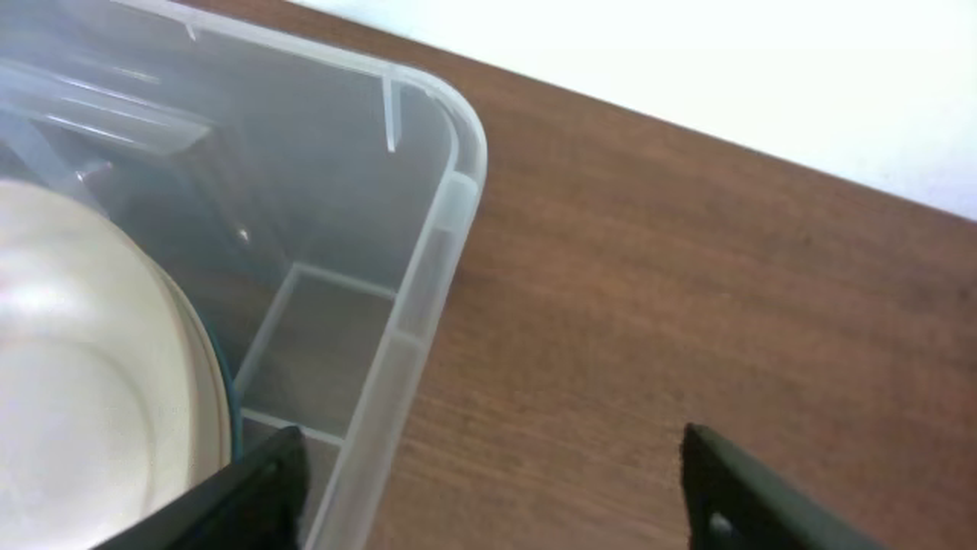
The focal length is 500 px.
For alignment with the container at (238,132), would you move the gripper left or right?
left
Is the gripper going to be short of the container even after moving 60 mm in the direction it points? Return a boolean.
true
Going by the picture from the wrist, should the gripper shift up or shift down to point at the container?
up
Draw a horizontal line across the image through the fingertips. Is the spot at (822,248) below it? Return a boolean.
false
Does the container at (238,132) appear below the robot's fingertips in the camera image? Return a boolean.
false
